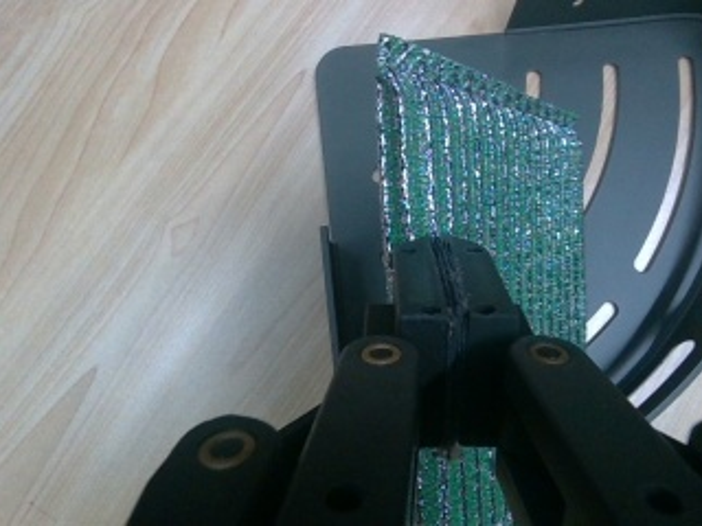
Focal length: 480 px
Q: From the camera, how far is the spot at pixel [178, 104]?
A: That's 24.7 cm.
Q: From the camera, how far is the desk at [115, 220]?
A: That's 24.1 cm.
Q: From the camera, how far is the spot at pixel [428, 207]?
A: That's 13.2 cm.
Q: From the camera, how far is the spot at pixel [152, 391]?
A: That's 22.8 cm.
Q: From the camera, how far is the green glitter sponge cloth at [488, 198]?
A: That's 15.1 cm.
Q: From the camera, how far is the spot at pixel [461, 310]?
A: That's 8.4 cm.
